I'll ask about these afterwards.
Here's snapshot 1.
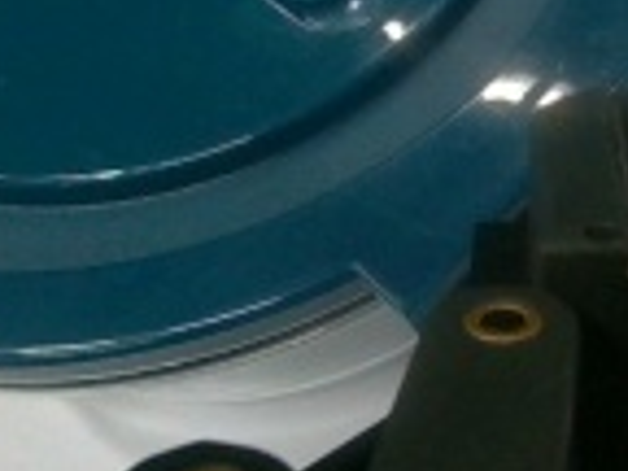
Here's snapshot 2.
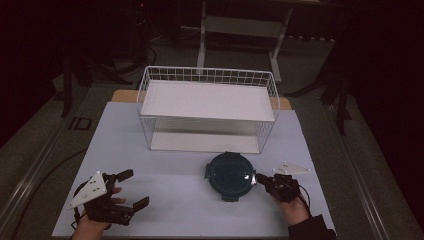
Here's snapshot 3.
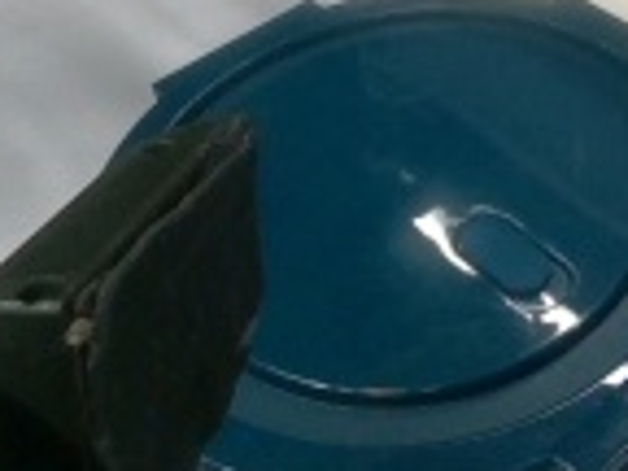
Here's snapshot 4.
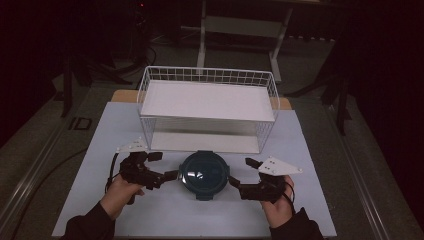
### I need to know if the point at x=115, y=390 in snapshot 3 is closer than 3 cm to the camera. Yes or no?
No.

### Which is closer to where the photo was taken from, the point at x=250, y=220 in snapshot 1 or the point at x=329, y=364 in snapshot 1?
The point at x=250, y=220 in snapshot 1.

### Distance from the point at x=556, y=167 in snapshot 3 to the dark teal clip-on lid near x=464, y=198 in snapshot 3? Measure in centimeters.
2.2 cm.

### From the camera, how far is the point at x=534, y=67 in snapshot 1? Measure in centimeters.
9.7 cm.

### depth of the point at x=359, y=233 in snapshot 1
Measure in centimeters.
9.3 cm.

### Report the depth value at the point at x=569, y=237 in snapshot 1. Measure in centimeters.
7.2 cm.

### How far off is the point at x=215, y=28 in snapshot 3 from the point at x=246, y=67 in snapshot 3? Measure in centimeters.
14.1 cm.

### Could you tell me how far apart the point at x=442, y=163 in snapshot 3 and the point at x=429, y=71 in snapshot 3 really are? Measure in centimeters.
3.3 cm.

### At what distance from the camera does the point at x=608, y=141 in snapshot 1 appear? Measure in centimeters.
8.4 cm.

